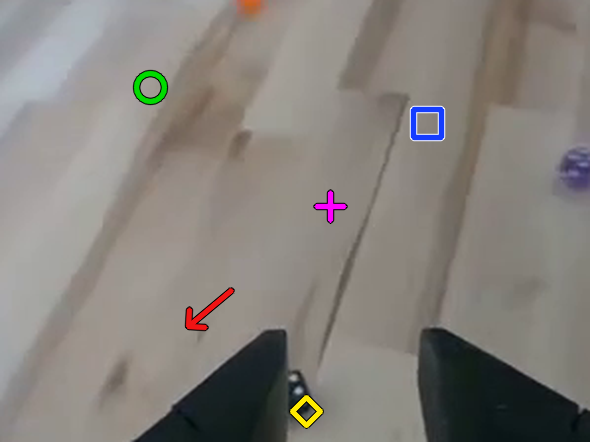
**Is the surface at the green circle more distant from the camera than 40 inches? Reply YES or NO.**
NO

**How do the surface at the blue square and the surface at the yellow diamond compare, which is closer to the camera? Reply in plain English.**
Weighing the surface at the blue square against the surface at the yellow diamond for camera distance, the nearer is the surface at the yellow diamond.

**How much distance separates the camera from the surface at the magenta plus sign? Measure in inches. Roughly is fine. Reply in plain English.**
The camera sees the surface at the magenta plus sign at a depth of 13 inches.

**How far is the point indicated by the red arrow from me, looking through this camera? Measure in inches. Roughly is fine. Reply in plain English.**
In this image, the depth of the point indicated by the red arrow is roughly 11 inches.

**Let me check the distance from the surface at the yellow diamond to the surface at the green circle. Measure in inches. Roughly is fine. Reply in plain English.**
The direct distance between the surface at the yellow diamond and the surface at the green circle works out to 9 inches.

